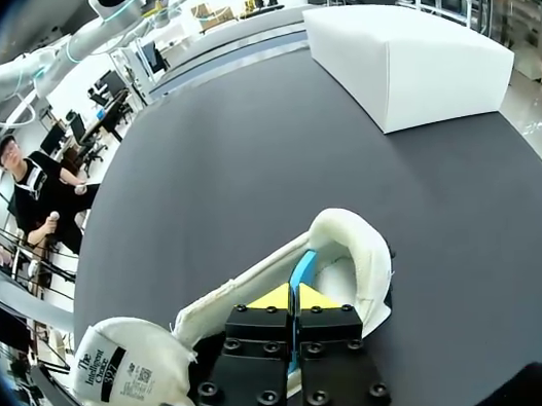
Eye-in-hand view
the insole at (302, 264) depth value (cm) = 11.8
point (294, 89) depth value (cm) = 39.6
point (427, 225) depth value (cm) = 18.3
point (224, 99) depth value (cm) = 47.0
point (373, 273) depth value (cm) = 9.2
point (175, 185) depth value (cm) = 34.3
